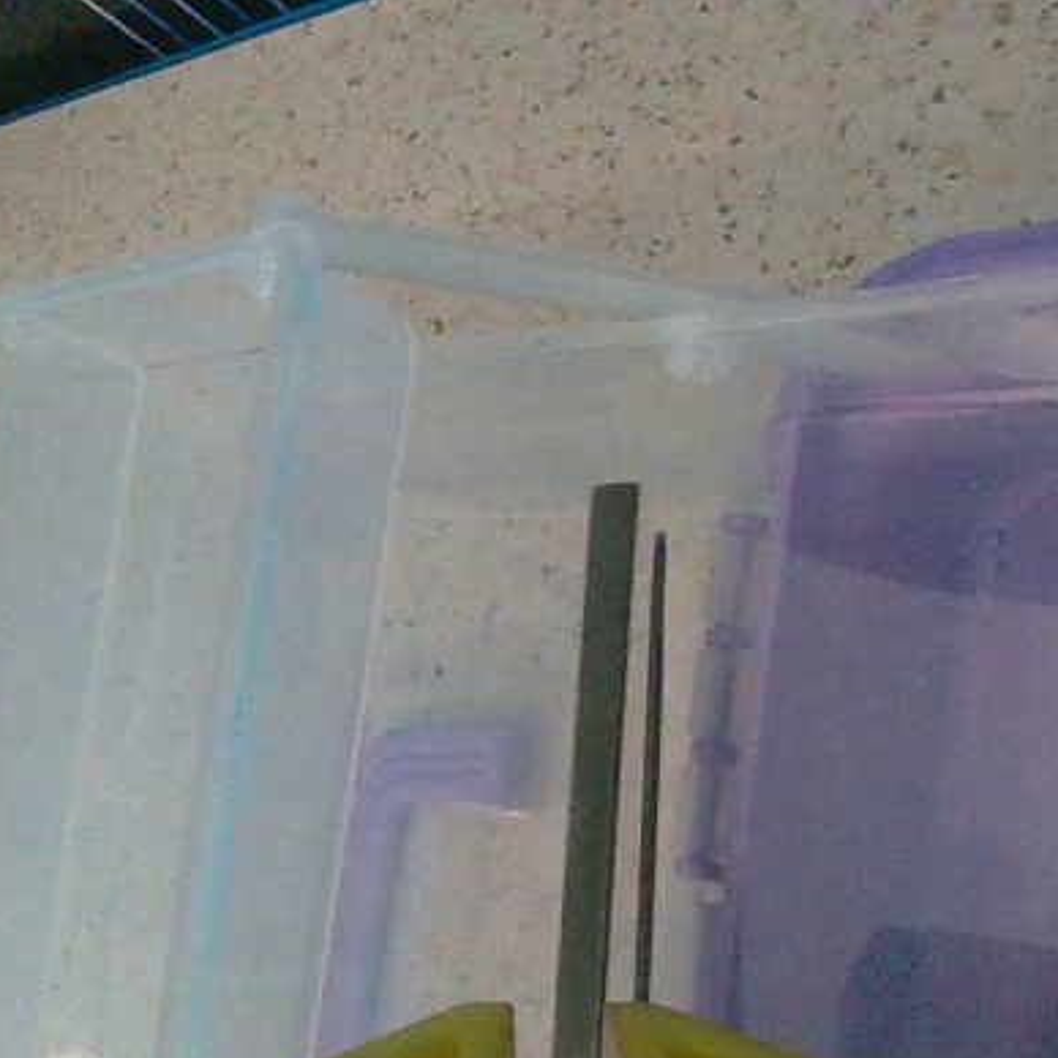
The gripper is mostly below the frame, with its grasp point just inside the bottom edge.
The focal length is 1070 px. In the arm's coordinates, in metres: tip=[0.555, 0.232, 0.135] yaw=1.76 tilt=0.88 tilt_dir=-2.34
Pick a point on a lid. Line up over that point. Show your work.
Lid: at (77, 677)
Spot straight below the gripper: (933, 973)
Gap right in the image: about -0.086 m
Gap up in the image: about 0.045 m
Image right, in the arm's axes = (cos(yaw), sin(yaw)) = (cos(1.76), sin(1.76)) = (-0.188, 0.982)
Image up, in the arm's axes = (-sin(yaw), cos(yaw)) = (-0.982, -0.188)
Move = gap right * image right + gap up * image up = -0.086 * (-0.188, 0.982) + 0.045 * (-0.982, -0.188) = (-0.028, -0.093) m
New position = tip + move = (0.555, 0.232) + (-0.028, -0.093) = (0.527, 0.139) m
Length of the move = sqrt((-0.028)^2 + (-0.093)^2) = 0.097 m
Lined up to begin with (within 0.02 m)? 0.097 >= 0.02, so no
